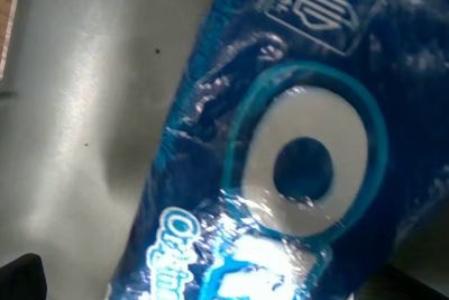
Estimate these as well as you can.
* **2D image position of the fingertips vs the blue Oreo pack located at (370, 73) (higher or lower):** lower
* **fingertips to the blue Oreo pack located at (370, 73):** 6.5 centimeters
